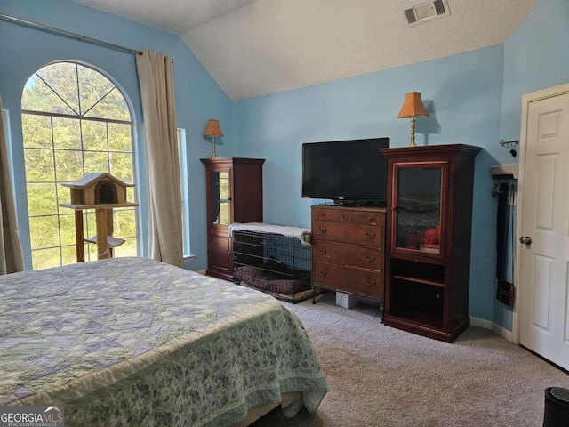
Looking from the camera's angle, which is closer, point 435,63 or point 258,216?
point 435,63

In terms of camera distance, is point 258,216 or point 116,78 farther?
point 258,216

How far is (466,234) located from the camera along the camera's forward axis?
10.2 feet

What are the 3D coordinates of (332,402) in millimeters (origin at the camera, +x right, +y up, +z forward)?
(287, -1118, 2160)

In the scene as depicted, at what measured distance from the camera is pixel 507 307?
2998mm

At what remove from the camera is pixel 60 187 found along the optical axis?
3.64m

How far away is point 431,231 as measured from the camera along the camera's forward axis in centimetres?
301

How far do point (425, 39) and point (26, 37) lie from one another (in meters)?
3.55

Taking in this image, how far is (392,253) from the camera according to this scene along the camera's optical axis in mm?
3203

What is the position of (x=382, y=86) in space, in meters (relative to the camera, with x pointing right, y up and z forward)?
(0.99, 1.27, 3.67)

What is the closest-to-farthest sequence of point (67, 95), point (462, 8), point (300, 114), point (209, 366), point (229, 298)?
point (209, 366) < point (229, 298) < point (462, 8) < point (67, 95) < point (300, 114)

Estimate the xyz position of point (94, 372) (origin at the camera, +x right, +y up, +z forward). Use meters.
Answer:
(-0.64, -0.54, 1.24)

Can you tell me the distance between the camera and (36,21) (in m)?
3.32

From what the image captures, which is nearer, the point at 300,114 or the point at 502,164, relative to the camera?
the point at 502,164

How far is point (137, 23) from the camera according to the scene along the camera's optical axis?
401 cm

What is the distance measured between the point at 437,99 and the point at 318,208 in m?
1.49

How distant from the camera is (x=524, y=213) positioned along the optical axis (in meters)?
2.81

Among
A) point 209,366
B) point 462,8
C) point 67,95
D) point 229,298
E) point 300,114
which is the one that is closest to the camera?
point 209,366

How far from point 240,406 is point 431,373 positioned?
1.51 meters

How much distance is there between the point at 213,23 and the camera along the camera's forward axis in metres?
4.04

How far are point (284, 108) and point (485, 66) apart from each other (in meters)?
2.24

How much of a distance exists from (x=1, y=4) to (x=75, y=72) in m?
0.74

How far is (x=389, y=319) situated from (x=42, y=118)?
3.78 meters
